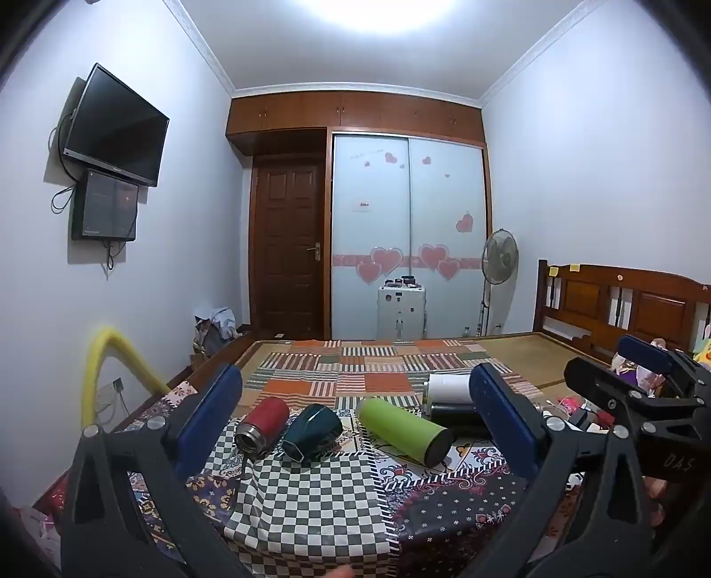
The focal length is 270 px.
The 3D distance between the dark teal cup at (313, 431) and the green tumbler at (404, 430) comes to 0.14 m.
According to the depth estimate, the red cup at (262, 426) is 0.37 m from the camera.
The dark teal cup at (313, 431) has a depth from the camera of 0.36 m.
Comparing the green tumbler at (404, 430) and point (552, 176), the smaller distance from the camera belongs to the green tumbler at (404, 430).
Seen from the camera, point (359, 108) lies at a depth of 2.19 m.
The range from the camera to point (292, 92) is 2.12 m.
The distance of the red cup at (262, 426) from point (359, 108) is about 2.64 m.
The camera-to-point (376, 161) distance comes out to 2.30 m.
